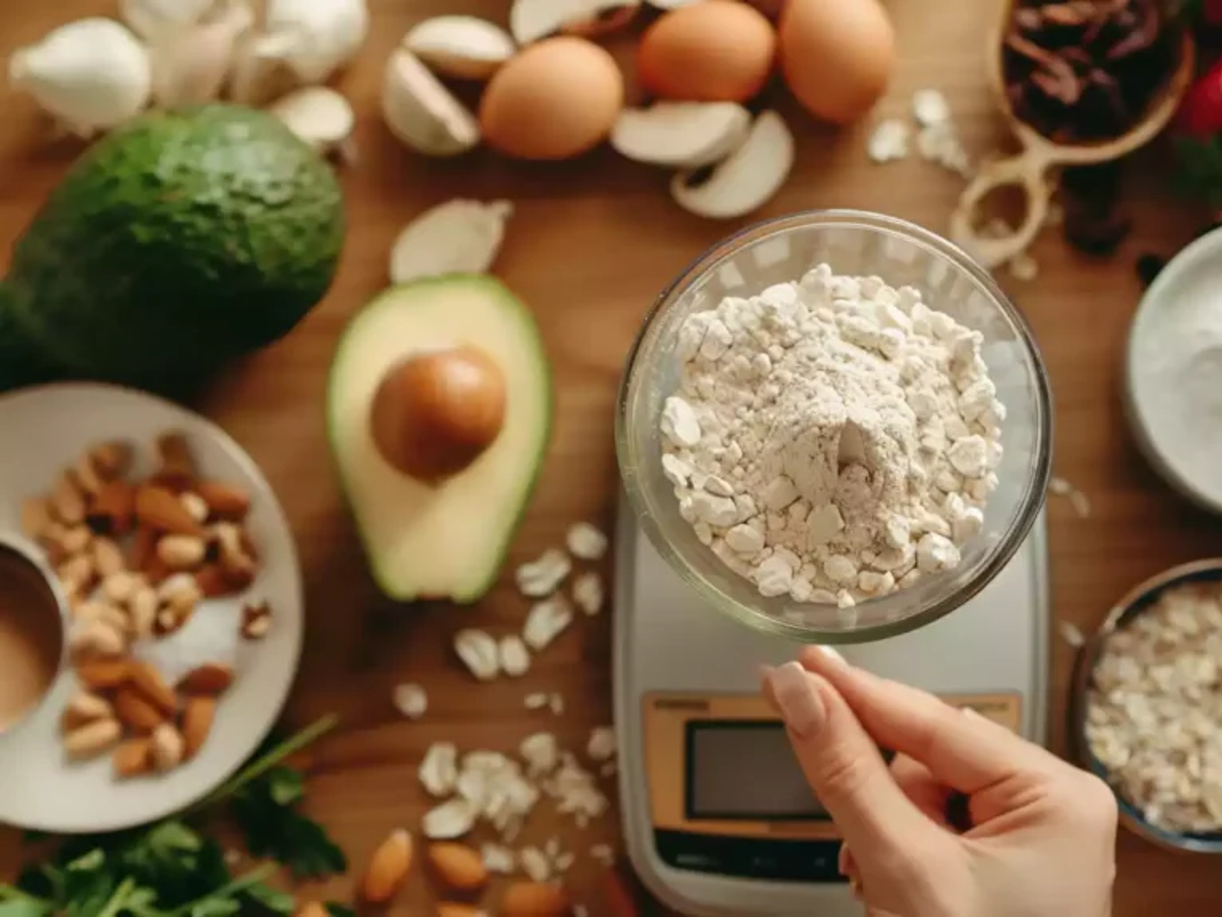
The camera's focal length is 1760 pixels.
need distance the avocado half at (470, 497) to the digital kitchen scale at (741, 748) 13.0 centimeters
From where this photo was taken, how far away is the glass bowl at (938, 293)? 58.0 centimeters
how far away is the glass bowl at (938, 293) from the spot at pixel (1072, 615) 14.8 centimeters
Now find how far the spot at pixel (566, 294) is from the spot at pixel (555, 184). 4.2 centimeters
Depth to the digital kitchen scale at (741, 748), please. 61.9 centimeters
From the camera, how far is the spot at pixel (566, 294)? 66.5 centimeters
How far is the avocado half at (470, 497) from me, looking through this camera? 61.9 centimeters
